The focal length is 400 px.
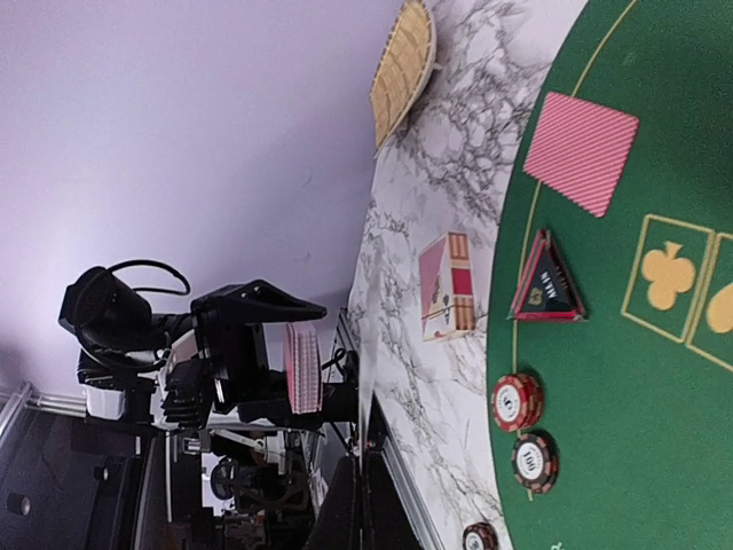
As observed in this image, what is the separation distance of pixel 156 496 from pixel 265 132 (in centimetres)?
468.5

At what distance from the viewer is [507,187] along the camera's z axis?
0.293 metres

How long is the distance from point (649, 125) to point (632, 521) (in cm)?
21.4

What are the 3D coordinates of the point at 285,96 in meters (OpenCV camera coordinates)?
(-0.114, -0.279, 0.581)

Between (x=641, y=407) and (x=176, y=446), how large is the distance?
3.622ft

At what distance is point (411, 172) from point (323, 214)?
238 millimetres

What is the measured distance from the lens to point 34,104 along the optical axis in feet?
1.552

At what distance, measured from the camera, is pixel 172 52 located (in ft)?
1.662

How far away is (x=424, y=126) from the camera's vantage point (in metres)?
0.454

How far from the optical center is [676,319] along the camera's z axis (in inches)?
5.81

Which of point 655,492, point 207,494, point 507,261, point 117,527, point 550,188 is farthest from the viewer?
point 117,527

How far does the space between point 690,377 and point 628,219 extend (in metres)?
0.091

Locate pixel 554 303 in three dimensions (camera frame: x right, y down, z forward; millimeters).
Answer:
(126, 20, 230)

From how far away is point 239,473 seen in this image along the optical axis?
2.589 m

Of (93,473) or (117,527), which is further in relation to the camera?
(93,473)

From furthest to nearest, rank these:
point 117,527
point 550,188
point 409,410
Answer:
1. point 117,527
2. point 409,410
3. point 550,188

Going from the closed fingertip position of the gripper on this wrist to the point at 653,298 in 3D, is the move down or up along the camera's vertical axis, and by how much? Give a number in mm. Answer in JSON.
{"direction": "up", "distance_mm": 38}

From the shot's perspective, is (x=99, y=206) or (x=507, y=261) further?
(x=99, y=206)

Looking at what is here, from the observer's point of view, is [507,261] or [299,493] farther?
[299,493]

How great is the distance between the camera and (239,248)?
2.231 feet

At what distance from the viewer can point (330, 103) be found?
601mm

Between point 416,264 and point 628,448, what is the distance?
320 mm

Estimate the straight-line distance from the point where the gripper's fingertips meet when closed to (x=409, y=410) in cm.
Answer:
36.6

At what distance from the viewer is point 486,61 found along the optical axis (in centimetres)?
32.4

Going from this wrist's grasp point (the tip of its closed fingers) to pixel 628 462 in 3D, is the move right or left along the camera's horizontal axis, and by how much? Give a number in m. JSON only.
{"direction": "right", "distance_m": 0.144}

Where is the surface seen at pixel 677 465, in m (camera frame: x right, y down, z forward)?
(0.155, 0.093, 0.131)

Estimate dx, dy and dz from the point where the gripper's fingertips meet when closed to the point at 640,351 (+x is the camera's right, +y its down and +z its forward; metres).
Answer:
(0.147, -0.011, 0.073)
